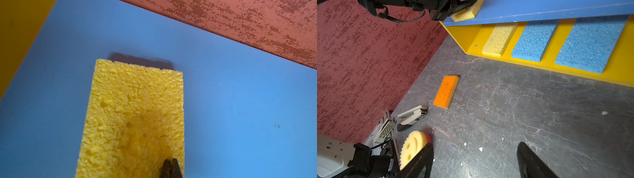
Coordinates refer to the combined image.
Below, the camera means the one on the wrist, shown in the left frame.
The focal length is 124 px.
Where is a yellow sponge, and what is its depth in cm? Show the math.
Location: (133, 119)
Endpoints: (83, 132), (184, 148)
Apparent span = √((184 − 83)² + (148 − 132)²) = 102 px
Real span ≈ 7.3 cm
Depth = focal length × real span ÷ apparent span = 124 × 7.3 ÷ 102 = 8.9 cm
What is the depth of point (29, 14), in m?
0.103
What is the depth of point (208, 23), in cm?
24.3
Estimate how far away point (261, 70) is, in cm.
17.6
